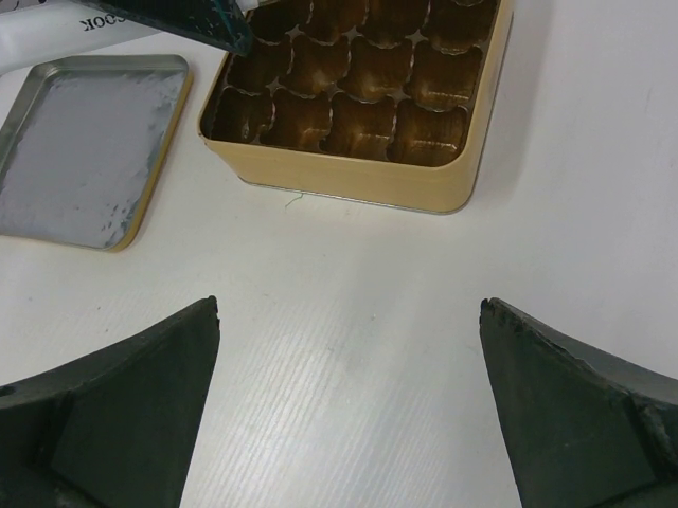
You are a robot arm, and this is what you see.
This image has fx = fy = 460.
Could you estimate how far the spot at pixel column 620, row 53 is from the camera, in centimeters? 30.2
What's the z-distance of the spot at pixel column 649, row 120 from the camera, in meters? 0.281
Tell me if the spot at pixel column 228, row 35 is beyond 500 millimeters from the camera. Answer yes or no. no
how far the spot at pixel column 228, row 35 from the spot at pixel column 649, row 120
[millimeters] 257
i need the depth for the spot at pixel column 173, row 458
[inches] 4.4
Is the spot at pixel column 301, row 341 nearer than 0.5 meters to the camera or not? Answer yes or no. yes
